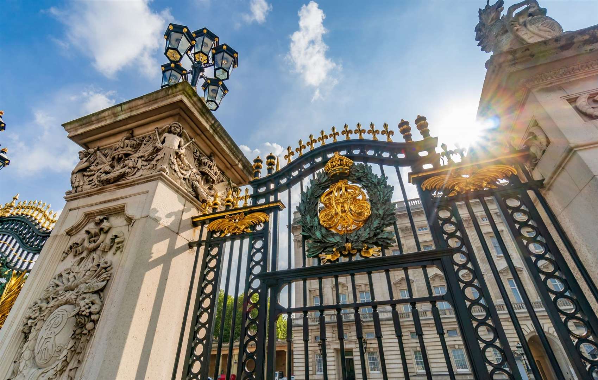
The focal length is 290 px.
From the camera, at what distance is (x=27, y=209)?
6719mm

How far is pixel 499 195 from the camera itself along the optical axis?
10.4 feet

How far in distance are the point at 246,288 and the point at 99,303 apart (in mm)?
1532

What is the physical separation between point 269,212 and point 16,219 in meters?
6.66

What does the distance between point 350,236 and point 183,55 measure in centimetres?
418

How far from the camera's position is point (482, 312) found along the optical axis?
16312mm

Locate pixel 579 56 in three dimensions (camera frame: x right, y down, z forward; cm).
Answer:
(286, -136, 292)

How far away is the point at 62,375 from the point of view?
9.09ft

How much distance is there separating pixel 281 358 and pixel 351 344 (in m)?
9.73

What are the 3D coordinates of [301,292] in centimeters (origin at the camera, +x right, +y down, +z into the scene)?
(10, 506, 1410)

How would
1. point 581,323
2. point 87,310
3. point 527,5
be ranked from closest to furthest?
point 581,323
point 87,310
point 527,5

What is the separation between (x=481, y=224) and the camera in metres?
14.7

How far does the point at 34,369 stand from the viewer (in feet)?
9.30

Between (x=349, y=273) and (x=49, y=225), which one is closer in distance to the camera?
(x=349, y=273)

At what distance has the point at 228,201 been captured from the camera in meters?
4.14

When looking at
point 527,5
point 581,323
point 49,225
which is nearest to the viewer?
point 581,323

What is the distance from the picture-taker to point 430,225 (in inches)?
125

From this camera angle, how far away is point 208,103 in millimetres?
5242

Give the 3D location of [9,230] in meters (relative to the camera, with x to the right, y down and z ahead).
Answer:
(-6.56, 0.93, 6.49)

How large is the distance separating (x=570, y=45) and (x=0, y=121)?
12.1 meters

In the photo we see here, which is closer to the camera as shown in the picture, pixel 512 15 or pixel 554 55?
pixel 554 55

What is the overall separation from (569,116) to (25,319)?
599 cm

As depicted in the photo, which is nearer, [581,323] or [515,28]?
[581,323]
